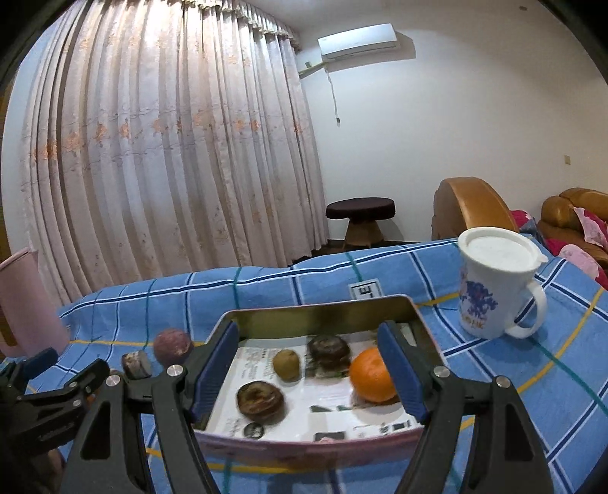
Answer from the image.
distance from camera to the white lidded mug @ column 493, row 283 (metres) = 0.16
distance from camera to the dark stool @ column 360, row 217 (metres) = 1.85
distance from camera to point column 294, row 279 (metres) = 0.29
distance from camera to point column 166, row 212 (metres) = 1.05
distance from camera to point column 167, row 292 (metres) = 0.30
